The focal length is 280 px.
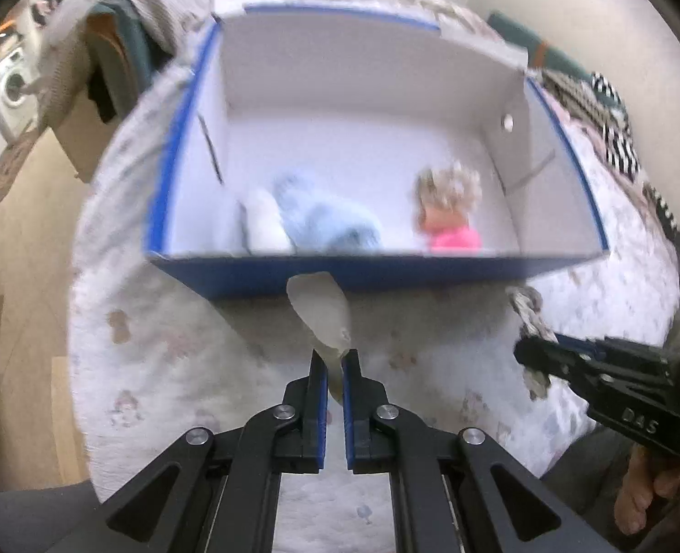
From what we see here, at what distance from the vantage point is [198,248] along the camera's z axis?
15.9cm

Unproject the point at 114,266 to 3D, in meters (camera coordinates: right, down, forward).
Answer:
(-0.208, -0.011, 0.199)

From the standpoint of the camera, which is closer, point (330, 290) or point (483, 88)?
point (330, 290)

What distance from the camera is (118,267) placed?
0.655 feet

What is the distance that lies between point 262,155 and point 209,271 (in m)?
0.172

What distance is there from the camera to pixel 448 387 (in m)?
0.208

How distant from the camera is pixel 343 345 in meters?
0.115

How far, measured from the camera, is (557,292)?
0.274m

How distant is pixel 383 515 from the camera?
153 millimetres

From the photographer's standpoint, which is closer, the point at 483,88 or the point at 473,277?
the point at 473,277

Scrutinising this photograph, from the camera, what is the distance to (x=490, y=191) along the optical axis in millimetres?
292

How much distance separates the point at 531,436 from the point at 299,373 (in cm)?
23.3

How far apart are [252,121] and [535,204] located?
0.323 metres

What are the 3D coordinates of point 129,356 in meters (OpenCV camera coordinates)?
(-0.168, 0.063, 0.172)

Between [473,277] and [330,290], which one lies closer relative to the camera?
[330,290]

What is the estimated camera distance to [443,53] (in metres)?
0.207

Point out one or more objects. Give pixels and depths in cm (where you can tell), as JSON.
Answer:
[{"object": "light blue plush toy", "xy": [323, 218], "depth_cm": 15.5}, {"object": "blue cardboard box", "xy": [337, 275]}, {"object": "washing machine", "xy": [12, 88]}, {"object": "scrunchie", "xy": [526, 312], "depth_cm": 14.5}]

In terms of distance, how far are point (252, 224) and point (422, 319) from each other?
159 millimetres
